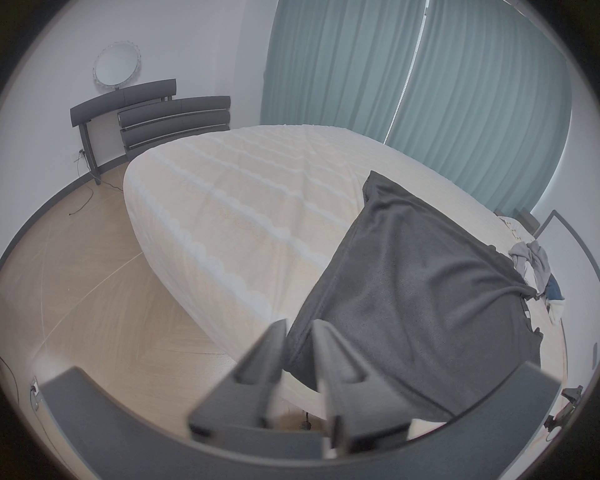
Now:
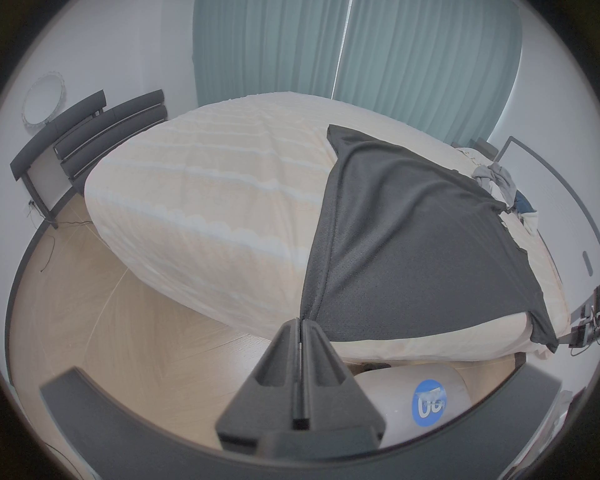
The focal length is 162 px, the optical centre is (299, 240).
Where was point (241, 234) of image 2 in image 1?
[231, 279]
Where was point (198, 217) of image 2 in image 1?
[202, 247]
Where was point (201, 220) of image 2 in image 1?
[203, 250]
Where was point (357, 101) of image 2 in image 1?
[409, 150]
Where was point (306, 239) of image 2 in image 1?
[292, 307]
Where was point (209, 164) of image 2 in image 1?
[234, 192]
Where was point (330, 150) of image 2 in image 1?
[361, 204]
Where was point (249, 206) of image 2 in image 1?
[251, 251]
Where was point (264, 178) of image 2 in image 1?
[278, 223]
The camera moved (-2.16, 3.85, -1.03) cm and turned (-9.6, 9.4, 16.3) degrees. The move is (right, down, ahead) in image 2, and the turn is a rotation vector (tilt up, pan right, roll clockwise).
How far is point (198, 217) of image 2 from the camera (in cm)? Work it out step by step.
Match in image 1: (202, 247)
Lens distortion: too large to triangulate
Depth ≈ 15.2 cm
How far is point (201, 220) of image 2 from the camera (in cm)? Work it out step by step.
Match in image 1: (203, 250)
Lens distortion: too large to triangulate
Depth ≈ 15.1 cm
